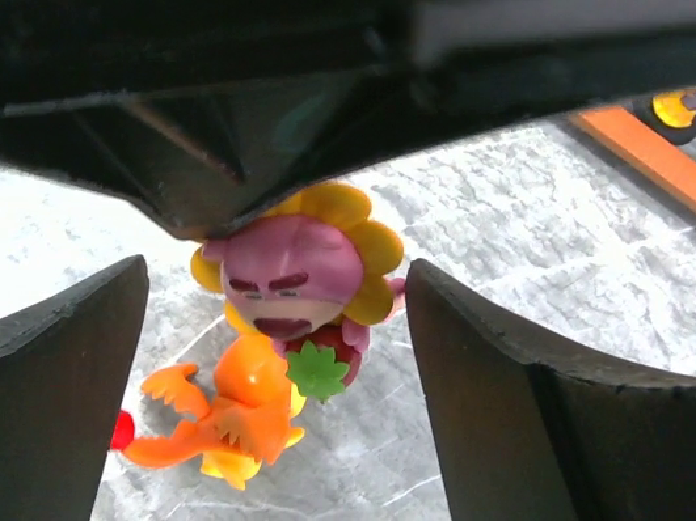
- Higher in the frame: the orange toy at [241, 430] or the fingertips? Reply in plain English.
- The fingertips are higher in the frame.
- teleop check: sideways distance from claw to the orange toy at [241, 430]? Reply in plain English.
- About 1.1 centimeters left, I think.
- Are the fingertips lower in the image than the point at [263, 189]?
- Yes.
